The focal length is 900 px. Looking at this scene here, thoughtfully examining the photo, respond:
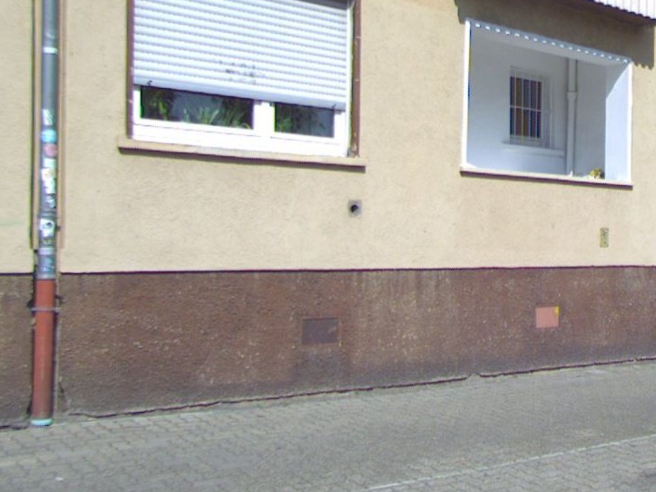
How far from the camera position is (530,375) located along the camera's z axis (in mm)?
8664

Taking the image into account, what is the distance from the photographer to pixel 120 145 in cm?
666

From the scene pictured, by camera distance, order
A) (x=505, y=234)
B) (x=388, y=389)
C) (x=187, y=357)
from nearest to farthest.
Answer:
(x=187, y=357)
(x=388, y=389)
(x=505, y=234)

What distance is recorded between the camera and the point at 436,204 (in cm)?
821

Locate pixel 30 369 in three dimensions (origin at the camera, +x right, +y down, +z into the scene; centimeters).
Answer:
(-190, 78, 635)

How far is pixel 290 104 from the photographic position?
772 cm

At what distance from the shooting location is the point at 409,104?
8007mm

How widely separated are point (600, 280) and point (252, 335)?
4203 mm

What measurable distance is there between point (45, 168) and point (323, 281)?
230 centimetres

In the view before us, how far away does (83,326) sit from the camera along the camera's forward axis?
6519 millimetres

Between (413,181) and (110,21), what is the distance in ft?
9.23

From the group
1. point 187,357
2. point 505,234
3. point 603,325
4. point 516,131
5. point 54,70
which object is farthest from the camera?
point 516,131

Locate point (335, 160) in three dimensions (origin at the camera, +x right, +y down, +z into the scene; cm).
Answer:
(8, -68, 761)

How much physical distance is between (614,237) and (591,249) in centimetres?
43

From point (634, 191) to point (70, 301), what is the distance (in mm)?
6172

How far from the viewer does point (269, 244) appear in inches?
288

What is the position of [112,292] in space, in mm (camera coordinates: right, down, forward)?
(-1459, 312, 6644)

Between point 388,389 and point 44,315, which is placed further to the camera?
point 388,389

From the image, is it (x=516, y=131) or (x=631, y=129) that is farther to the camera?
(x=516, y=131)

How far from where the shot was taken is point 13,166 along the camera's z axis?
6.29 meters

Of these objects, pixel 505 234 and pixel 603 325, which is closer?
pixel 505 234

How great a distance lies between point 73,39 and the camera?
6471 millimetres

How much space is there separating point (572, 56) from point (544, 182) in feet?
8.20
